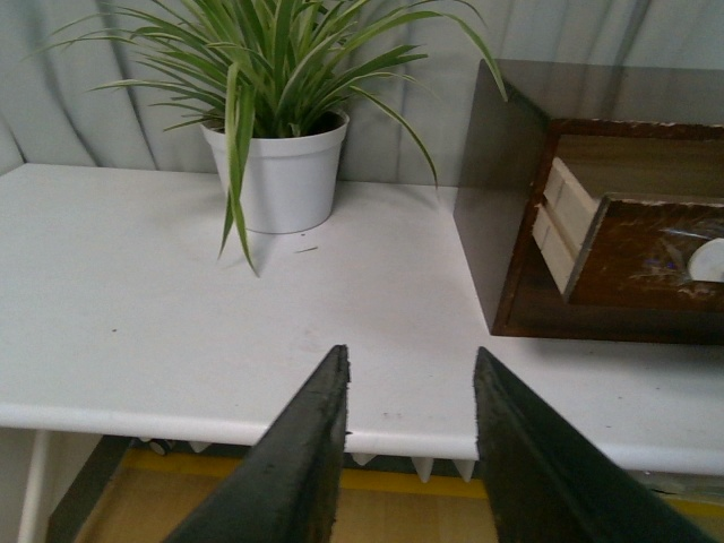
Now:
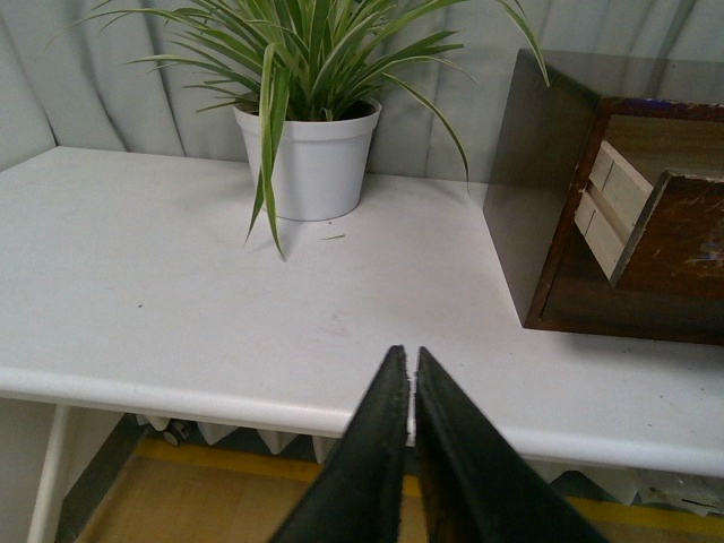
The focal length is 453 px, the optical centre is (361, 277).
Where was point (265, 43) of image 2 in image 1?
[229, 62]
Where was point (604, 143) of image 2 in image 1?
[556, 160]
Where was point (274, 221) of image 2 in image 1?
[244, 238]
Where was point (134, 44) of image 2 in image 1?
[98, 60]
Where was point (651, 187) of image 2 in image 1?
[595, 209]
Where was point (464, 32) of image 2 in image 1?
[427, 43]
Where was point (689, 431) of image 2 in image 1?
[645, 430]
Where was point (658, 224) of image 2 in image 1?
[602, 244]
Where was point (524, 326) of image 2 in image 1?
[491, 333]
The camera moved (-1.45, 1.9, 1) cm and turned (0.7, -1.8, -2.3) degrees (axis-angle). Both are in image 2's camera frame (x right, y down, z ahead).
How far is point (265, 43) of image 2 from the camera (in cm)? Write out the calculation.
Match in image 1: (229, 62)
Lens distortion: small
With the camera's turn undone = (229, 62) rotated by (-0.7, 1.8, 2.3) degrees = (253, 66)
Parallax in y = 66 - 43 = 23 px
Pixels from centre = 66 - 277 = -211 px
Depth = (focal length * move down - pixels from centre * move ahead) / parallax = (453 * 1.9 - (-211) * 1) / 23 = (860.7 - (-211)) / 23 = 1071.7 / 23 = 46.6 cm
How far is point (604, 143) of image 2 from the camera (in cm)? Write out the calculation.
Match in image 1: (556, 160)
Lens distortion: small
With the camera's turn undone = (556, 160) rotated by (-0.7, 1.8, 2.3) degrees = (577, 173)
Parallax in y = 173 - 143 = 30 px
Pixels from centre = 173 - 277 = -104 px
Depth = (focal length * move down - pixels from centre * move ahead) / parallax = (453 * 1.9 - (-104) * 1) / 30 = (860.7 - (-104)) / 30 = 964.7 / 30 = 32.2 cm
